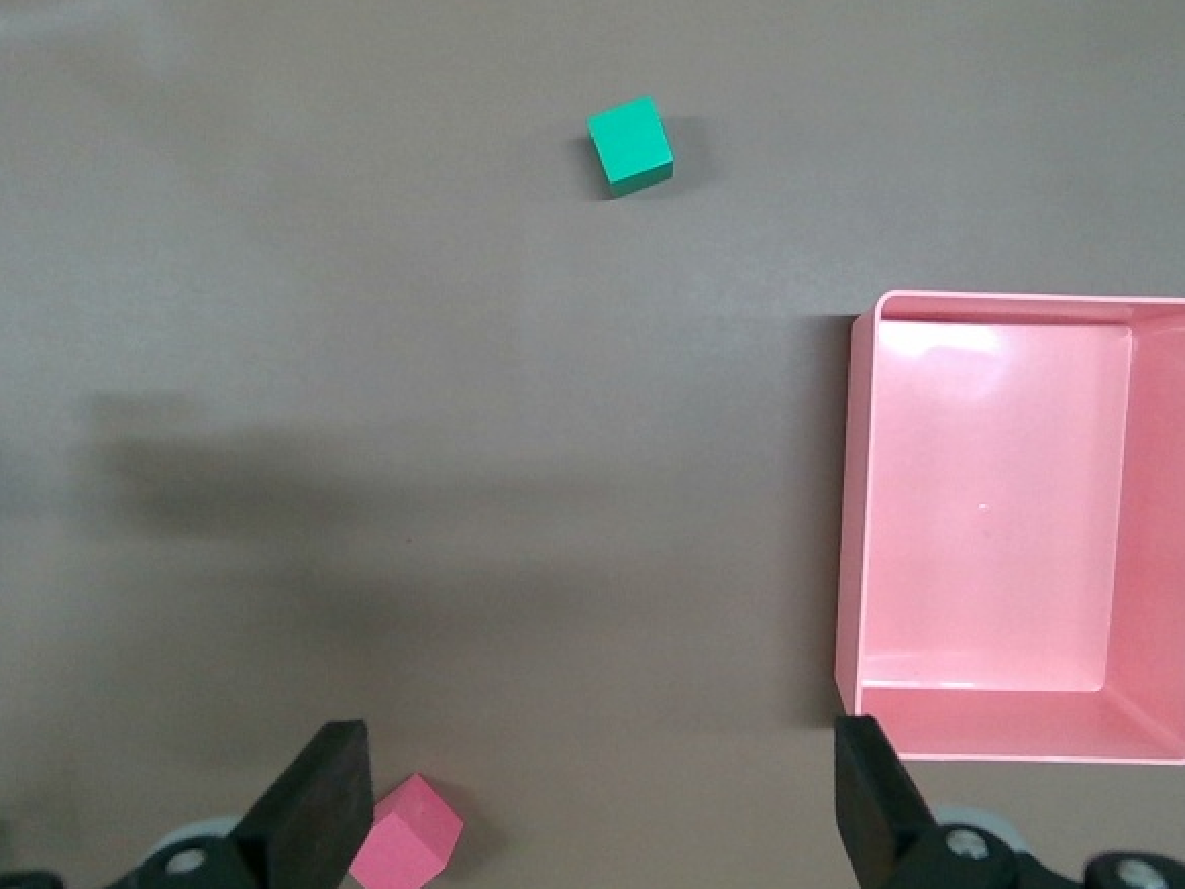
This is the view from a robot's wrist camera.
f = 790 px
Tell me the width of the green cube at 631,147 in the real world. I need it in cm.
About 5.0 centimetres across.
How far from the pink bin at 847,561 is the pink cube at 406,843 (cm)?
Around 39.3 centimetres.
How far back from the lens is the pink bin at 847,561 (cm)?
Looks like 60.6 centimetres.
